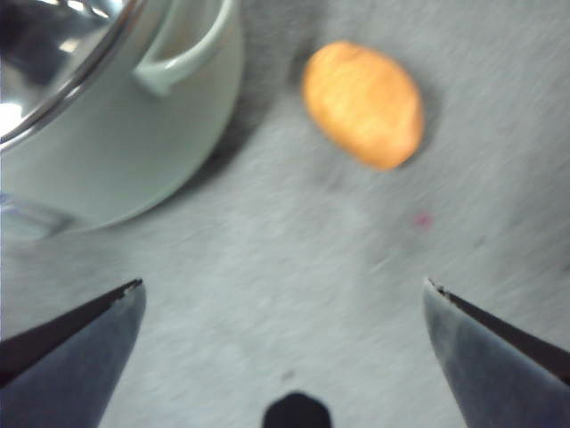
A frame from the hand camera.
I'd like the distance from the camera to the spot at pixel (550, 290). 24.4 centimetres
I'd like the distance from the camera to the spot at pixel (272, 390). 26.4 centimetres
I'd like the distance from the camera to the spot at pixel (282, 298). 27.6 centimetres
